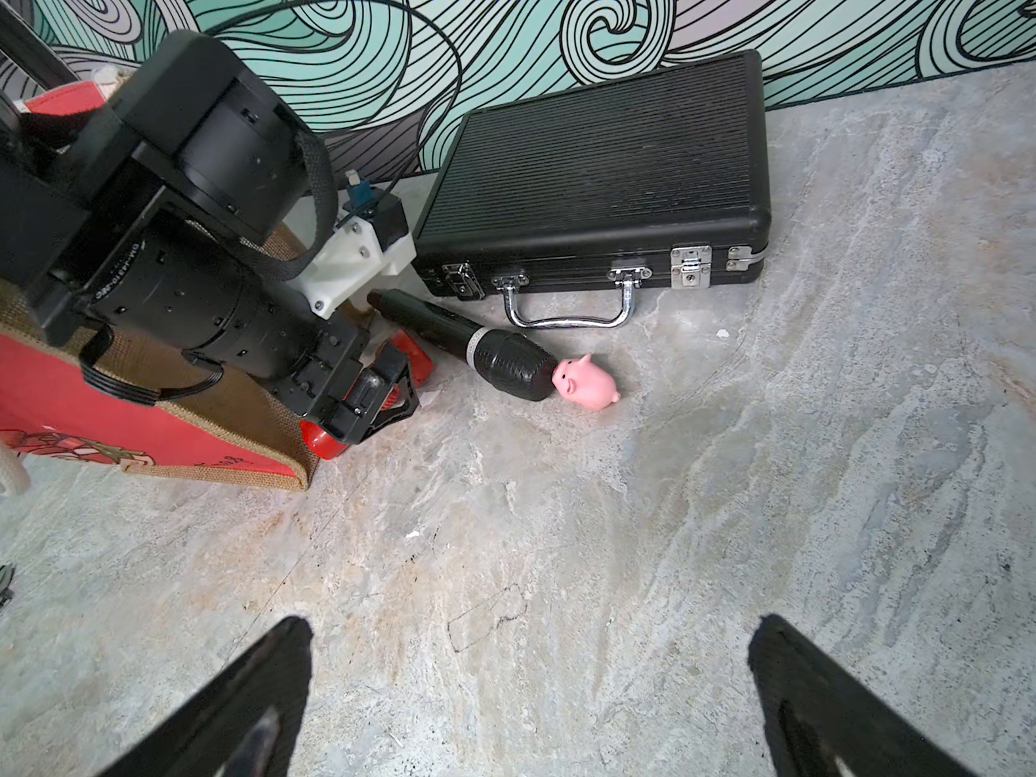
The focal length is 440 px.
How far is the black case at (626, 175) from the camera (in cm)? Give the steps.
Physical size ≈ 29.0 cm
Edges: (431, 190), (767, 165)
Size in pixels = sqrt((767 - 431)^2 + (190 - 165)^2) = 337 px
Depth = focal length * physical size / size in pixels = 440 * 29.0 / 337 = 37.9 cm
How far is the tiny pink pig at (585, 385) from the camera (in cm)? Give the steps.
Physical size ≈ 4.4 cm
Edges: (562, 360), (605, 407)
Size in pixels = sqrt((605 - 562)^2 + (407 - 360)^2) = 64 px
Depth = focal length * physical size / size in pixels = 440 * 4.4 / 64 = 30.3 cm
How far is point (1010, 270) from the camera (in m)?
0.295
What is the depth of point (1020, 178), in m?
0.326
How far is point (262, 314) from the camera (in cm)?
24.2
